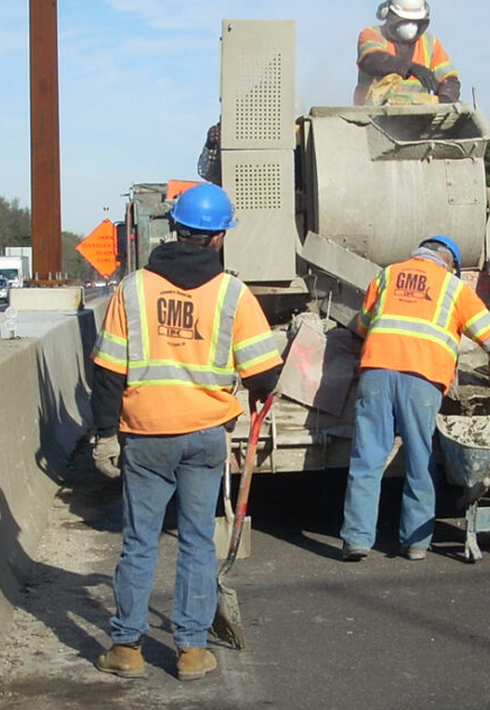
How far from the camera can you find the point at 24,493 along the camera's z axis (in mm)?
7248

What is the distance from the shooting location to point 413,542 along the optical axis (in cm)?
697

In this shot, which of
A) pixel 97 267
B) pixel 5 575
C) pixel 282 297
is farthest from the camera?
pixel 97 267

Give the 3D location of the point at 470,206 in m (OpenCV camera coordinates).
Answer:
(1.50, -0.99, 8.22)

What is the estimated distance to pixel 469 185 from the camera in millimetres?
8232

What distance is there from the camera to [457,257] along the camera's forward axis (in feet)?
24.2

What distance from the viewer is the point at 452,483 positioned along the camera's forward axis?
711 cm

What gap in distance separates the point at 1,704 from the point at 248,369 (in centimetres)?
167

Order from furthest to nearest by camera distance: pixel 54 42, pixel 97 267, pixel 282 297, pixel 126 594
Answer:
pixel 97 267 > pixel 54 42 > pixel 282 297 > pixel 126 594

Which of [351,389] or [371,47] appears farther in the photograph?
[371,47]

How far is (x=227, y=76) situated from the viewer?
796 cm

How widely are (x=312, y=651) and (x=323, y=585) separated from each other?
117 cm

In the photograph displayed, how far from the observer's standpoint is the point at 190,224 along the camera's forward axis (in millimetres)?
5177

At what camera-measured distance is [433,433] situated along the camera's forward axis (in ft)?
23.3

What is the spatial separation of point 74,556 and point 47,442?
1866 millimetres

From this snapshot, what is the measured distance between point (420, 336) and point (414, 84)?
2718 millimetres

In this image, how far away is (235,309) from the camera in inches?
202

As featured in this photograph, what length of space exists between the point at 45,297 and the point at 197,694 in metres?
10.3

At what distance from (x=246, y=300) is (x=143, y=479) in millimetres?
863

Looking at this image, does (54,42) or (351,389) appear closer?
(351,389)

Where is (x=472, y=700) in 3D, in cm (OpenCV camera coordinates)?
(87, 132, 466)

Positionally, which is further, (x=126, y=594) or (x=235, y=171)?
(x=235, y=171)

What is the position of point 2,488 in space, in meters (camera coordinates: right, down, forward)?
(-1.28, 0.70, 6.50)
